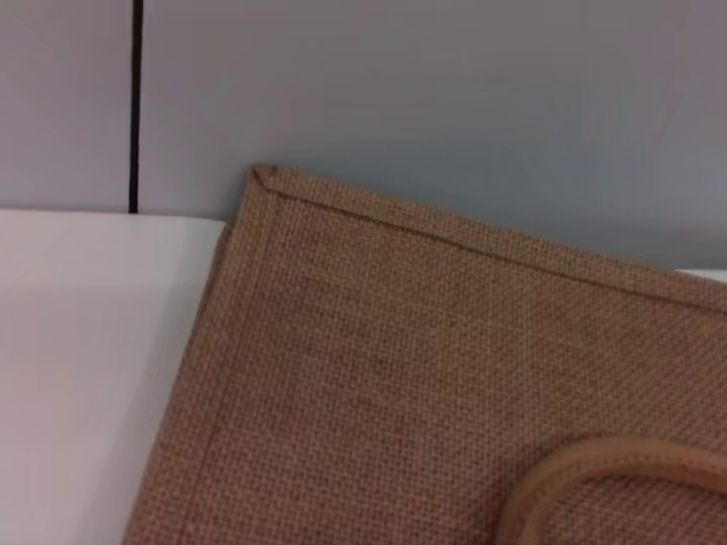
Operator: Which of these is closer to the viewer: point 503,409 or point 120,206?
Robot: point 503,409
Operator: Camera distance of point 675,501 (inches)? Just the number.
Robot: 8.4
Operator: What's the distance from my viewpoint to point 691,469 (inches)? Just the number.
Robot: 8.4
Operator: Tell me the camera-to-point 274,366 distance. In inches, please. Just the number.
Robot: 8.3
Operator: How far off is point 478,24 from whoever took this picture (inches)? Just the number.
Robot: 8.2
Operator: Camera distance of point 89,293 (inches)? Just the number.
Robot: 9.2
